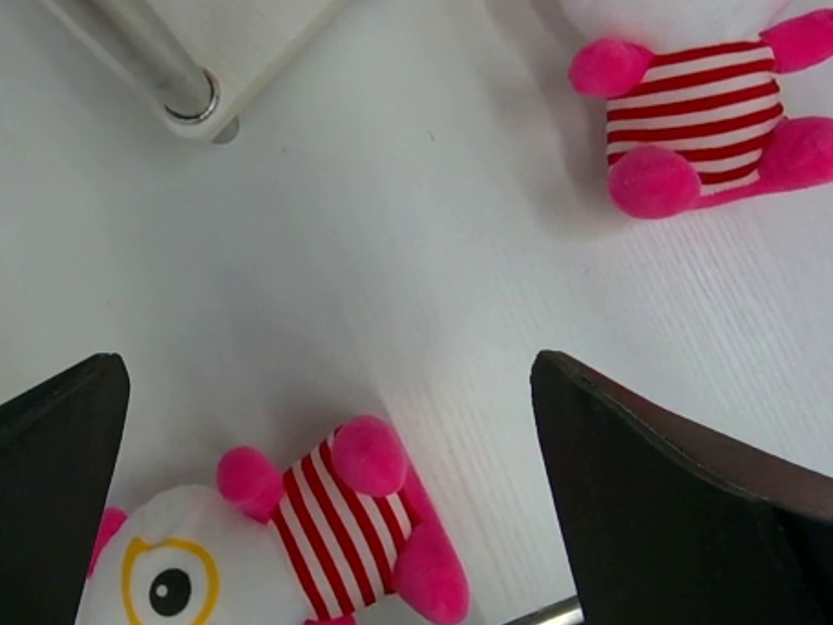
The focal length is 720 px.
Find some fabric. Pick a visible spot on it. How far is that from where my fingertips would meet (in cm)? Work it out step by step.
Where the fingertips would meet: pixel (326, 372), depth ≈ 14.9 cm
Fabric: pixel (342, 536), depth ≈ 34.8 cm
Forward = object depth - fingertip depth = 34.8 - 14.9 = 19.9 cm
Right of the fingertips ≈ 0.9 cm
Down from the fingertips ≈ 10.6 cm
Total distance = sqrt(forward^2 + right^2 + down^2) = sqrt(19.9^2 + 0.9^2 + 10.6^2) = 22.6 cm
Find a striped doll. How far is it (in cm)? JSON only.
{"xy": [209, 580], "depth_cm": 33.2}
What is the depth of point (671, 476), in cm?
8.7
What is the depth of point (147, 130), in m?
0.43
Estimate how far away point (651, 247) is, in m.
0.40
